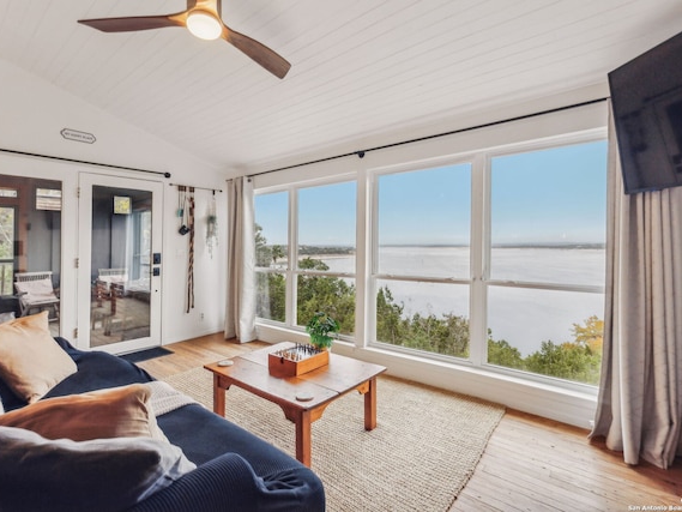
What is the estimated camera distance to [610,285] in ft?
7.05

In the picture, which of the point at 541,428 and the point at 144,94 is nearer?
the point at 541,428

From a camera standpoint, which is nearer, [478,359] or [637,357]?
[637,357]

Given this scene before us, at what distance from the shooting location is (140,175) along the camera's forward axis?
406 cm

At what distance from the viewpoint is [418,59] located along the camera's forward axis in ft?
7.50

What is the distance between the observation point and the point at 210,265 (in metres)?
4.78

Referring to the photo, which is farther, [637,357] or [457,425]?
[457,425]

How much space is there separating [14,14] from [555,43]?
3.82 m

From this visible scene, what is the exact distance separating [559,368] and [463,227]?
132cm

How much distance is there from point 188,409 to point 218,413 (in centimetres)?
66

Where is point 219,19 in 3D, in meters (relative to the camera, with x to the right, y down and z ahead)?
(-0.58, -1.14, 1.68)

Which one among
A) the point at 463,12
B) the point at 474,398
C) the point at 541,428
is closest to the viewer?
the point at 463,12

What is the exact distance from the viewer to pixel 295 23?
2.18 m

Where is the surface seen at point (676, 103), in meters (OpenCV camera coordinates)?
(1.62, -0.73, 1.62)

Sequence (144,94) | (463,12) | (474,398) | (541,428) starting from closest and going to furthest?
1. (463,12)
2. (541,428)
3. (474,398)
4. (144,94)

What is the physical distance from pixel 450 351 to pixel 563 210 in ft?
4.93

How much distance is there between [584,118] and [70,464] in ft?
10.1

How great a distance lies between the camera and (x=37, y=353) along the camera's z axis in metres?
1.93

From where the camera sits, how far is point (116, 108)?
12.2 ft

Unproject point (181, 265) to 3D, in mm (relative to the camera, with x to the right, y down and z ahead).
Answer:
(-2047, 123, 4464)

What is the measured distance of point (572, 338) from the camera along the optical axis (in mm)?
2523

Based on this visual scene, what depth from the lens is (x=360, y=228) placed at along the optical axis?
3.50 metres

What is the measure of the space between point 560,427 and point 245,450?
2.18 metres
